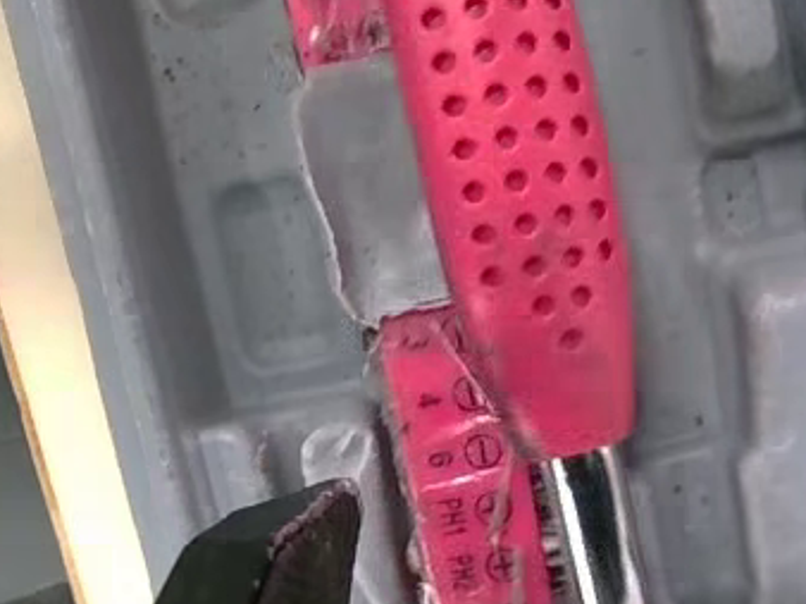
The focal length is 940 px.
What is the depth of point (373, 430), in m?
0.128
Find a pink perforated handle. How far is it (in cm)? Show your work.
Position in the image: (497, 77)
Endpoints: (419, 167), (601, 126)
Size in pixels = sqrt((601 - 419)^2 + (167 - 126)^2) = 187 px
Actual size: about 2.2 cm
Distance from the camera = focal length * actual size / size in pixels = 940 * 2.2 / 187 = 11.1 cm
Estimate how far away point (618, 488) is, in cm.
11.9
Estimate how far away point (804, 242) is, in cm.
12.2
